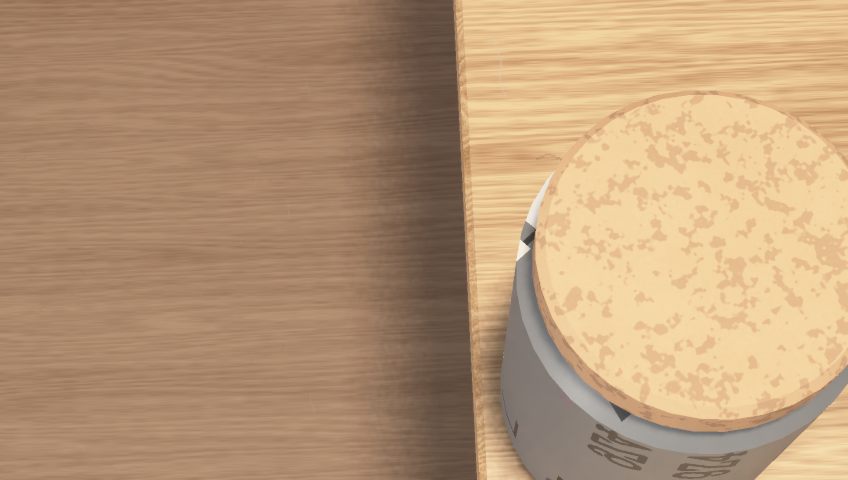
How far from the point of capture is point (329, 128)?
1.160m

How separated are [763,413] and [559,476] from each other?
0.314ft

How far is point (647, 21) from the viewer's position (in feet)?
1.509

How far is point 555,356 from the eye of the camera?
0.315m

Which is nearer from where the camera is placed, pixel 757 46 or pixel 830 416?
pixel 830 416

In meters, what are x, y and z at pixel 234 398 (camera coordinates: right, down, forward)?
(-0.135, 0.113, 1.090)

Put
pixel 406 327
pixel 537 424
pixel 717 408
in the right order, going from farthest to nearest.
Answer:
pixel 406 327, pixel 537 424, pixel 717 408

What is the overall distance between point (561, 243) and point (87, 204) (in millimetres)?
882

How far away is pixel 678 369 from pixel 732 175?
0.043 metres

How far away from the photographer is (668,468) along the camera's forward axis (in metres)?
0.327

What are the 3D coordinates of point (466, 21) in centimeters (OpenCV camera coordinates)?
(1.3, -6.6, 46.1)

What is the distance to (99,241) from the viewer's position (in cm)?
113.1

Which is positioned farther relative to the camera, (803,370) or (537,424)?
(537,424)

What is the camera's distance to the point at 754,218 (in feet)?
1.006

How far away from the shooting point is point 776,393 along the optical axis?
294 mm

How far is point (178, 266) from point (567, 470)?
785 mm

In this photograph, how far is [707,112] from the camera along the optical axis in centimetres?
31.4
